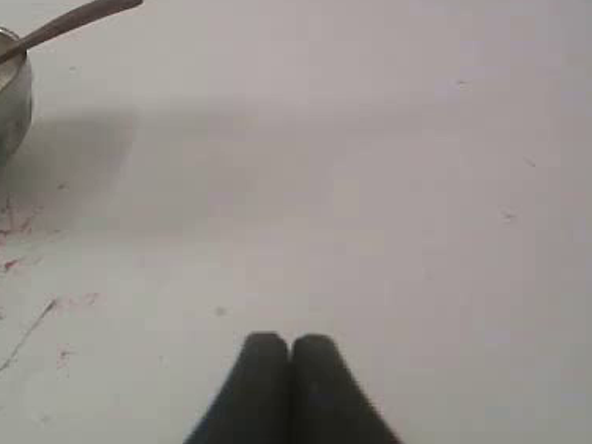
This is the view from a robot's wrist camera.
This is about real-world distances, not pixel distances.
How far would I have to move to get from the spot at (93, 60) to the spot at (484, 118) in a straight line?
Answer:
Approx. 11.6 inches.
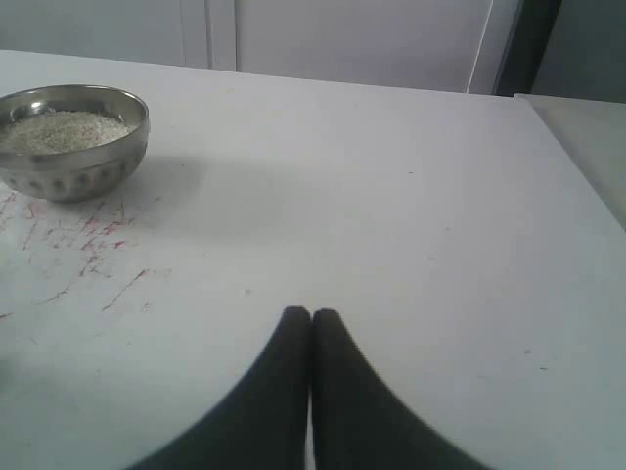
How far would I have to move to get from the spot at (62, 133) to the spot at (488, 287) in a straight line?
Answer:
Approx. 16.0 inches.
